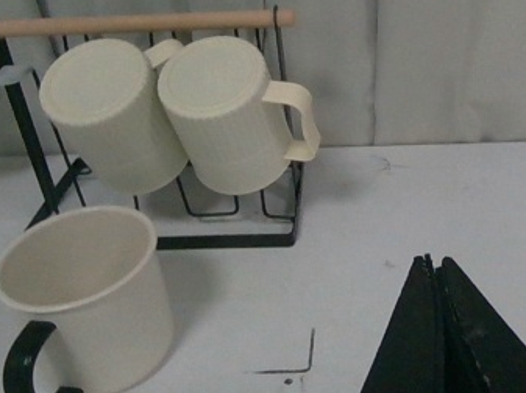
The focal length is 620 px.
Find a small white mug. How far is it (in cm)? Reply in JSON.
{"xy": [223, 102], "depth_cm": 41.1}
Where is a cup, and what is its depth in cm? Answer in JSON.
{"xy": [81, 273], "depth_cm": 42.5}
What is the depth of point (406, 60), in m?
0.570
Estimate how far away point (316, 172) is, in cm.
61.1
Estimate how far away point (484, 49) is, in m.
0.569
